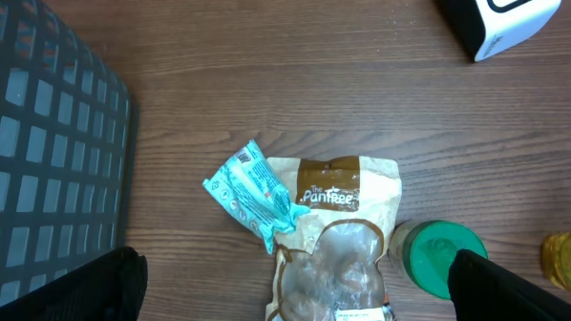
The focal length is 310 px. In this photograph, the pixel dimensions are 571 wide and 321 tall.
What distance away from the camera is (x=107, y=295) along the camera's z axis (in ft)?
0.276

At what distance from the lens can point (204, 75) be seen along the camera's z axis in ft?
1.340

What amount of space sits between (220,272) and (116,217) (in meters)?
0.132

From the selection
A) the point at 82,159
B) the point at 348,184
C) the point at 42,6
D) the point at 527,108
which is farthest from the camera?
the point at 527,108

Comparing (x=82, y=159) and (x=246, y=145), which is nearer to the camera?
(x=82, y=159)

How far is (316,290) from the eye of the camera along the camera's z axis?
0.313 m

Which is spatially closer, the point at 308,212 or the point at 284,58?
the point at 308,212

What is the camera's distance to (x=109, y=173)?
329mm

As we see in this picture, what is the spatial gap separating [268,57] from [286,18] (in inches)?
2.40

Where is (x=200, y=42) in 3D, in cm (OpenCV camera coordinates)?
(-11.4, -16.0, 41.8)

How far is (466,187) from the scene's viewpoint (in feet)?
1.148

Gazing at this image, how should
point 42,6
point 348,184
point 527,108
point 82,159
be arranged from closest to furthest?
point 42,6, point 82,159, point 348,184, point 527,108

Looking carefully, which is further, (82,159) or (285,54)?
(285,54)

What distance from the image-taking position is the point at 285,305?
1.054ft

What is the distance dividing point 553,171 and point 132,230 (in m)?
0.497

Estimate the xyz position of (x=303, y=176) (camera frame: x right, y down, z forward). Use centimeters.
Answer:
(2.0, 1.8, 35.2)

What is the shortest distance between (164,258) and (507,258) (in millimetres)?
387

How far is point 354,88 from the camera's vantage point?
385 mm

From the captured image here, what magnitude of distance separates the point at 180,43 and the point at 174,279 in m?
0.304

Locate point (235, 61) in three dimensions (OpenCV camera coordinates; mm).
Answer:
(-66, -130, 408)

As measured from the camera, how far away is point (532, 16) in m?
0.320

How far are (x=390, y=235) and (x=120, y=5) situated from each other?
0.479 m

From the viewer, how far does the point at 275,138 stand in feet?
1.258
